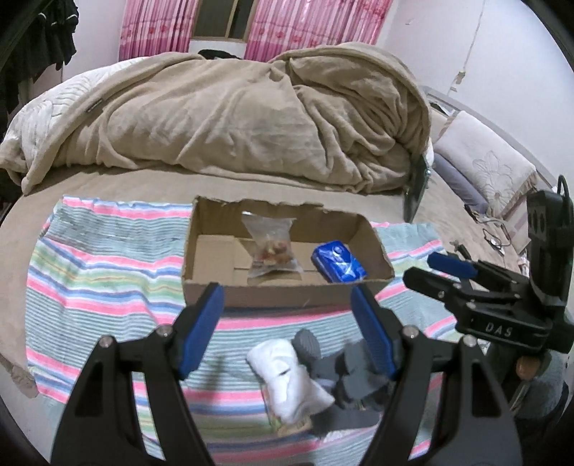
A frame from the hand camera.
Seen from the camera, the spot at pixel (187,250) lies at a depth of 21.0 centimetres.
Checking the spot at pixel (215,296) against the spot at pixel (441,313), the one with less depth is the spot at pixel (215,296).
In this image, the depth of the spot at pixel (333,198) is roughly 52.3 centimetres.
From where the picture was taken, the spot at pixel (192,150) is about 40.3 centimetres away.
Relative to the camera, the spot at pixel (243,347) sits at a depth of 21.4 centimetres.
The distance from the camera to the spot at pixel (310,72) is 46.0 centimetres.
